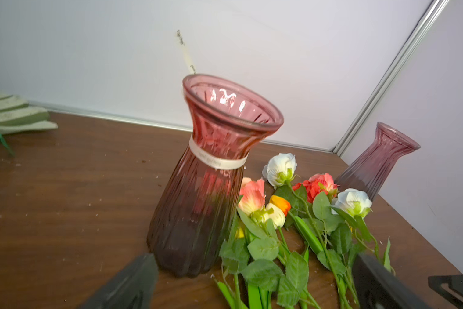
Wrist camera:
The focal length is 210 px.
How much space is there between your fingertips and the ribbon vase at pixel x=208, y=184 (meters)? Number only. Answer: 0.116
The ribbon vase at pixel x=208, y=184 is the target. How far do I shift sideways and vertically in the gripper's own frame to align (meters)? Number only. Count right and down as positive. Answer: [-0.042, 0.040]
